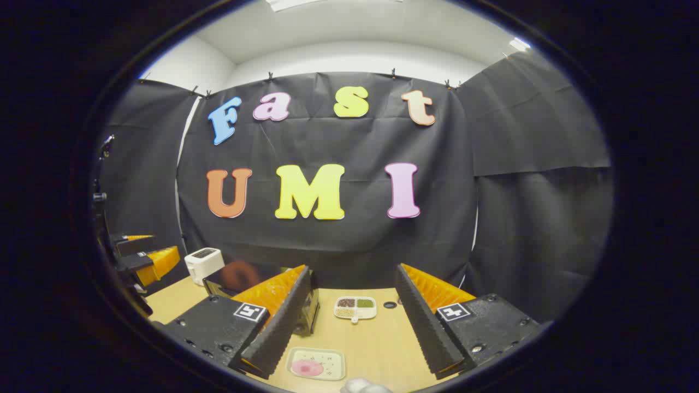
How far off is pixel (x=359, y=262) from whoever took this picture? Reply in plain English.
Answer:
Approximately 802 mm.
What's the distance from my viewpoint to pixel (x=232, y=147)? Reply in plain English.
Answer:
Depth: 766 mm.
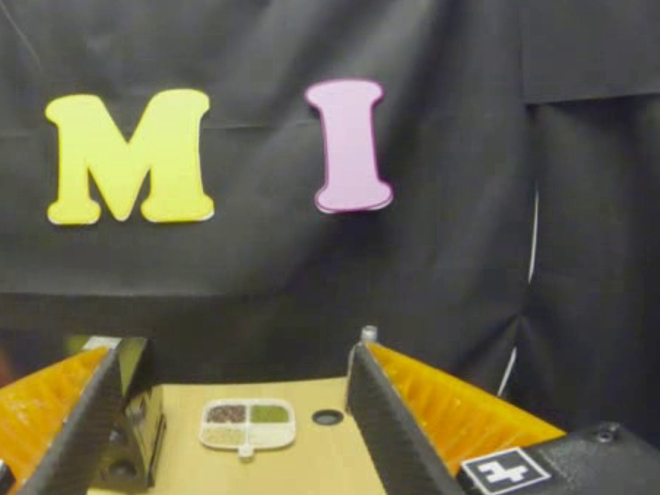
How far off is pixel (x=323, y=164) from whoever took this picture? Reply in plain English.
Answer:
Approximately 923 mm.
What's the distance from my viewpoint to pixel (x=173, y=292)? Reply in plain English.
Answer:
Depth: 905 mm.
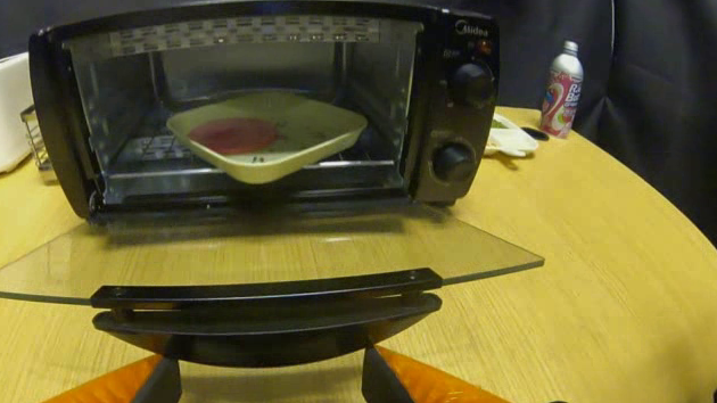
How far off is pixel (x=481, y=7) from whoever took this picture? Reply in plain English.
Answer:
Approximately 641 mm.
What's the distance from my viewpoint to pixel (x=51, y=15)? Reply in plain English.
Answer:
Depth: 385 mm.
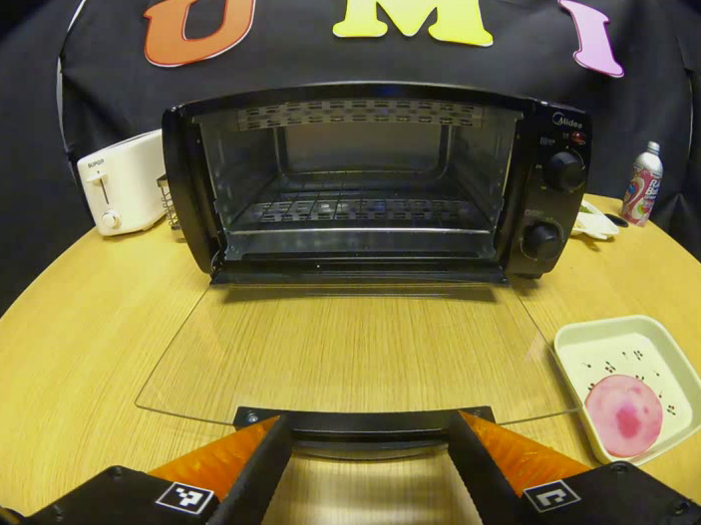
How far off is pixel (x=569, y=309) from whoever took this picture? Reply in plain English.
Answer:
Approximately 244 mm.
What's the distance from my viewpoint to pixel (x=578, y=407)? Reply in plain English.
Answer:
Depth: 153 mm.
